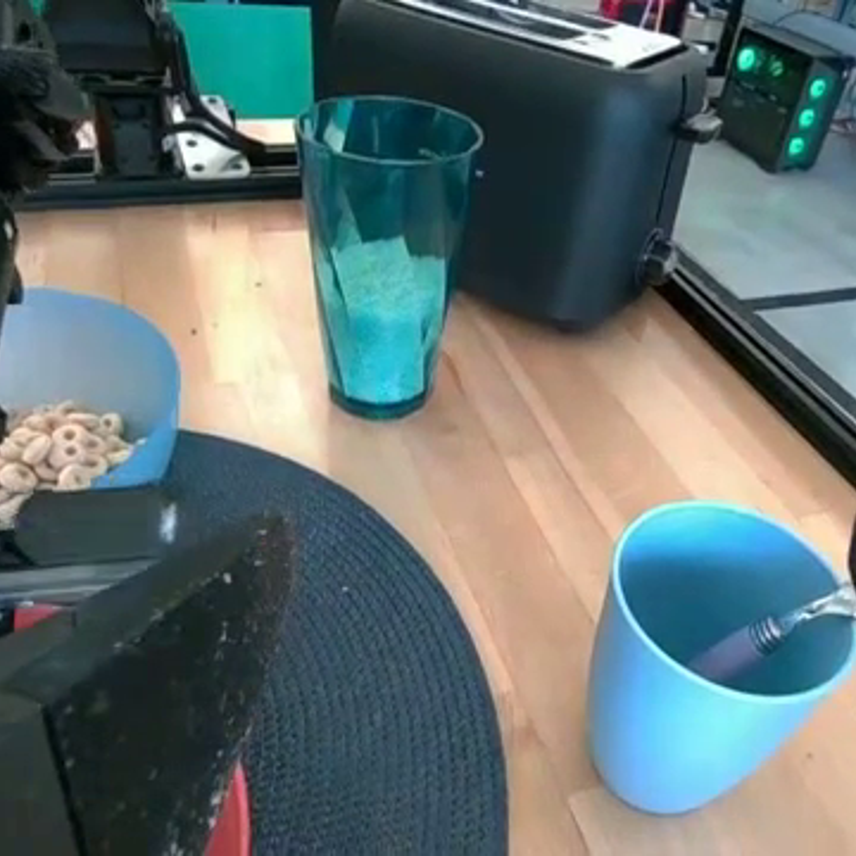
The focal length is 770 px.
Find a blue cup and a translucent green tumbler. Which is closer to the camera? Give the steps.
Blue cup: at (714, 569), depth ≈ 28.0 cm
Translucent green tumbler: at (398, 248), depth ≈ 37.1 cm
Compare the depths: 28.0 < 37.1
Closer: blue cup
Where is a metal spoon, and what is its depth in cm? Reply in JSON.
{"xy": [757, 640], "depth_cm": 25.2}
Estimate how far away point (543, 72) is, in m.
0.440
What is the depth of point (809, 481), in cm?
44.3
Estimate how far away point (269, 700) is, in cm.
30.0
